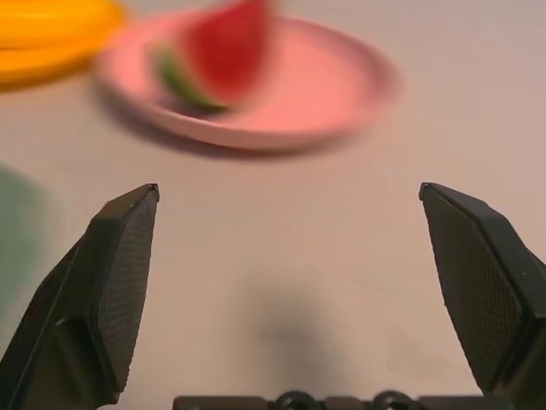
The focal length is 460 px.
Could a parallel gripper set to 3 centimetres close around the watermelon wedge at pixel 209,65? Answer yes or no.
no
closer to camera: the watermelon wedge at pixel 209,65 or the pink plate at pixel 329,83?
the watermelon wedge
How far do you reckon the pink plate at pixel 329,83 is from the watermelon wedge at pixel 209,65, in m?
0.114 metres
